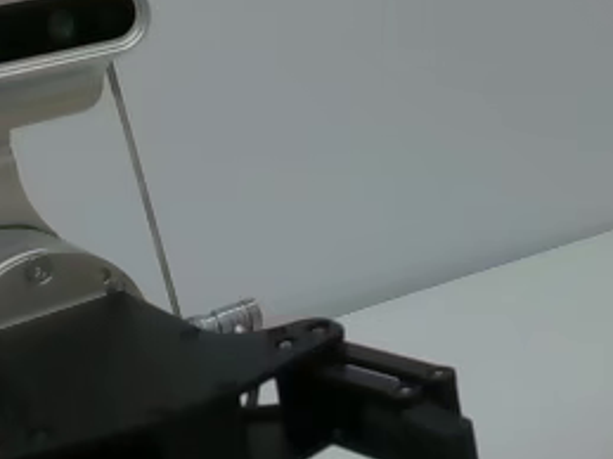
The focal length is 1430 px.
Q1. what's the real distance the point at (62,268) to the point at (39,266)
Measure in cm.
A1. 0.6 cm

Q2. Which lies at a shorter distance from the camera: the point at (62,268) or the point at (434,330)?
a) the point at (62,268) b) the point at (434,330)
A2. a

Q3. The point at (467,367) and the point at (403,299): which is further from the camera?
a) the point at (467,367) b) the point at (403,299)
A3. b

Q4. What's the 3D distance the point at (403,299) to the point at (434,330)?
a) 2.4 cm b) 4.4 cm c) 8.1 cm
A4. c

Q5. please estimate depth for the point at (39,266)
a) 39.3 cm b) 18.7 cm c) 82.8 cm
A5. a

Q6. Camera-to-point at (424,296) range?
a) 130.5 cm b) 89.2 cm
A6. b

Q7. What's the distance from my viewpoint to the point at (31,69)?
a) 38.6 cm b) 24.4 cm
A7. a

